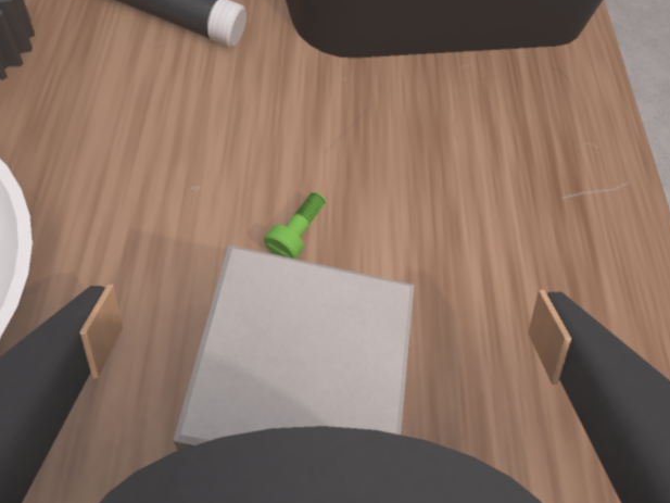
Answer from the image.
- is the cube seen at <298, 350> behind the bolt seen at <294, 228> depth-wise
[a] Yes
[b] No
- b
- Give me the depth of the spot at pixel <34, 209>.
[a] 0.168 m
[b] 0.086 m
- a
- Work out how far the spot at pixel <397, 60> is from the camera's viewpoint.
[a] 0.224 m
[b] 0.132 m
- a
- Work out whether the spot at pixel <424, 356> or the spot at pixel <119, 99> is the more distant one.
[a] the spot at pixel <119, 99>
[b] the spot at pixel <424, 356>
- a
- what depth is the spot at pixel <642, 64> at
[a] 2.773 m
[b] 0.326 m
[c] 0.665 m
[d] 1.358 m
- d
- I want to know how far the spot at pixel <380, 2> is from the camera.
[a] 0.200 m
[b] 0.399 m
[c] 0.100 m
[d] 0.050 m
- a
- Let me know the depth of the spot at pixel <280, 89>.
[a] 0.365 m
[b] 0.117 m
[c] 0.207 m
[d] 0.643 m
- c
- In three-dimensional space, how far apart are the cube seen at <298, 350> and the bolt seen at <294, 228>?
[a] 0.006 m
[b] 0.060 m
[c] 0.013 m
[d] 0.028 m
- b
